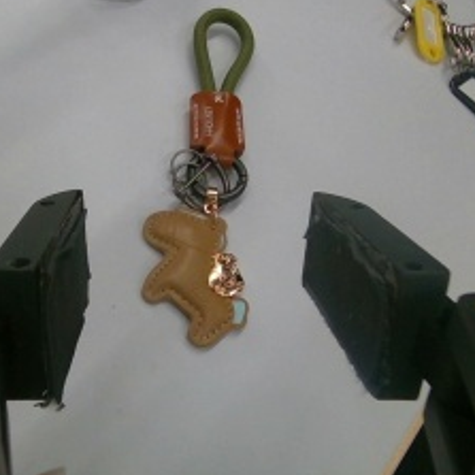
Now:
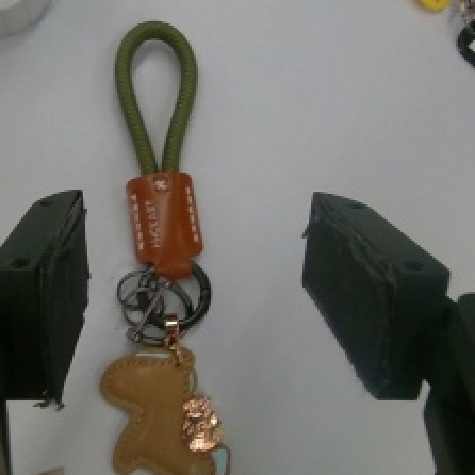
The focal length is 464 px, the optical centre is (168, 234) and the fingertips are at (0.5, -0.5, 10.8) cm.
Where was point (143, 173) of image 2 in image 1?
[205, 91]
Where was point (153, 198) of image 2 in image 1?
[212, 106]
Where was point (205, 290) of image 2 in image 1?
[243, 177]
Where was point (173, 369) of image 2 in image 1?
[208, 229]
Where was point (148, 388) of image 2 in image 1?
[184, 236]
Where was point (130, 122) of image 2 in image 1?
[200, 63]
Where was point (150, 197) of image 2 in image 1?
[209, 103]
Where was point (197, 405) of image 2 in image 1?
[225, 260]
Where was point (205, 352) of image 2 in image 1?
[235, 230]
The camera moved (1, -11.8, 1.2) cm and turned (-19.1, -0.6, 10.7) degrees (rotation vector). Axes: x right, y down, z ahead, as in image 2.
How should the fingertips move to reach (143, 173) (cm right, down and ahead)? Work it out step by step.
Same point in image 1: (205, 91)
Lens distortion: small
With the camera's turn undone = (205, 91) rotated by (19.1, 0.6, -10.7) degrees = (169, -111)
Parallax in y = -111 - 173 = -284 px
Pixels from centre = -111 - 234 = -345 px
Depth = (focal length * move down - pixels from centre * move ahead) / parallax = (464 * (-11.8) - (-345) * 1.2) / (-284) = (-5475.2 - (-414)) / (-284) = -5061.2 / (-284) = 17.8 cm
Right of the camera = (x - centre x) * depth / focal length = (143 - 168) * 17.8 / 464 = -1.0 cm
Down from the camera = (y - centre y) * depth / focal length = (173 - 234) * 17.8 / 464 = -2.3 cm
Offset = (right, down, depth) - fingertips = (-1.0, -2.3, 17.8) - (0.5, -0.5, 10.8) = (-1.5, -1.8, 7.0) cm
Between the fingers? no
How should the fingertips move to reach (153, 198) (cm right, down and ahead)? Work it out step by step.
Same point in image 1: (212, 106)
Lens distortion: small
With the camera's turn undone = (212, 106) rotated by (19.1, 0.6, -10.7) degrees = (180, -93)
Parallax in y = -93 - 198 = -291 px
Pixels from centre = -93 - 234 = -327 px
Depth = (focal length * move down - pixels from centre * move ahead) / parallax = (464 * (-11.8) - (-327) * 1.2) / (-291) = (-5475.2 - (-392.4)) / (-291) = -5082.8 / (-291) = 17.5 cm
Right of the camera = (x - centre x) * depth / focal length = (153 - 168) * 17.5 / 464 = -0.6 cm
Down from the camera = (y - centre y) * depth / focal length = (198 - 234) * 17.5 / 464 = -1.4 cm
Offset = (right, down, depth) - fingertips = (-0.6, -1.4, 17.5) - (0.5, -0.5, 10.8) = (-1.1, -0.9, 6.7) cm
Between the fingers? no
